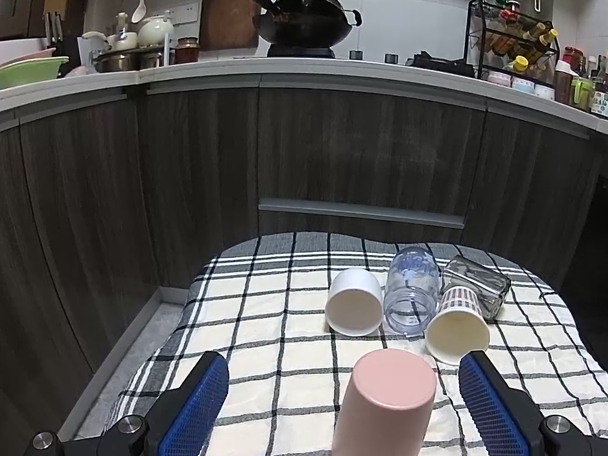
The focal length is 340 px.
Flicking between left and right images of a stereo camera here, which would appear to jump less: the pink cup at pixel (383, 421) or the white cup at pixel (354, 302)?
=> The white cup.
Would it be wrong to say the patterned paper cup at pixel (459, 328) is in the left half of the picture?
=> Yes.
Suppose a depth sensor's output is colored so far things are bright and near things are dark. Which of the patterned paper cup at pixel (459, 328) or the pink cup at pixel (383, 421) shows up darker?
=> The pink cup.
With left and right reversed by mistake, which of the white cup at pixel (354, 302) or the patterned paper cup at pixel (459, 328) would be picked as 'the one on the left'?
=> The patterned paper cup.
